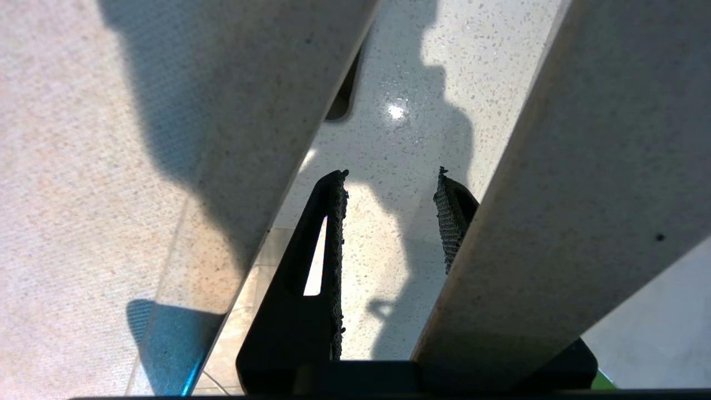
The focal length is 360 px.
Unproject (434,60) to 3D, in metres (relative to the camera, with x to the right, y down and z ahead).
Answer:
(0.065, -0.120, 0.302)

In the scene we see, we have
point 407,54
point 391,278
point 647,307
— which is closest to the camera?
point 647,307

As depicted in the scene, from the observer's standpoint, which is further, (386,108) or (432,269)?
(432,269)

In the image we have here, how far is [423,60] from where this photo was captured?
0.300 meters

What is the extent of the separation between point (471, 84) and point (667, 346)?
23.6 cm

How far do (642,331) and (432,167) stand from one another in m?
0.197

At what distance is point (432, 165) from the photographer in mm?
337

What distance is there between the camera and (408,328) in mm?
406

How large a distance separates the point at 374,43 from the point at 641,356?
29.6 cm

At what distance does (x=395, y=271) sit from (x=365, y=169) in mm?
118

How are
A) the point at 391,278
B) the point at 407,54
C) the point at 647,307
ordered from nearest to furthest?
1. the point at 647,307
2. the point at 407,54
3. the point at 391,278

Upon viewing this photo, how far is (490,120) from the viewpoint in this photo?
33.2 cm

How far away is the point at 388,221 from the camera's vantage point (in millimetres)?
351

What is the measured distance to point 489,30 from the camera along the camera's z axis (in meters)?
0.301

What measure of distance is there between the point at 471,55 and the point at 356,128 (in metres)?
0.117

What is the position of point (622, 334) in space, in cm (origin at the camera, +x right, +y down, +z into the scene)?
(18.6, 9.3, 24.9)

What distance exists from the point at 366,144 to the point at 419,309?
19.8 cm

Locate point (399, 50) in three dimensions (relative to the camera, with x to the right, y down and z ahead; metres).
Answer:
(0.034, -0.125, 0.294)

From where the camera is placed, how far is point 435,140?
0.328 metres

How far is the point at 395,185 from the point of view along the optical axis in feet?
1.107

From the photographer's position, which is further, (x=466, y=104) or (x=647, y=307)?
(x=466, y=104)

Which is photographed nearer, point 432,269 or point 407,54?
point 407,54

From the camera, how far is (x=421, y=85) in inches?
12.11
